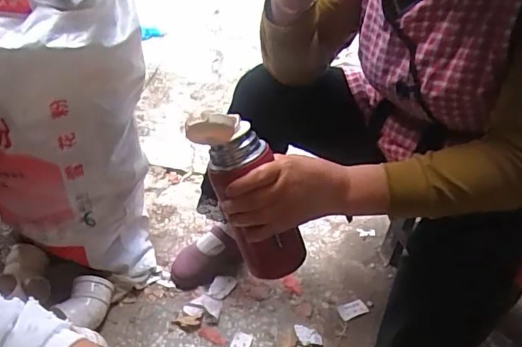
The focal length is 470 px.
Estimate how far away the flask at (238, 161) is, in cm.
54.1
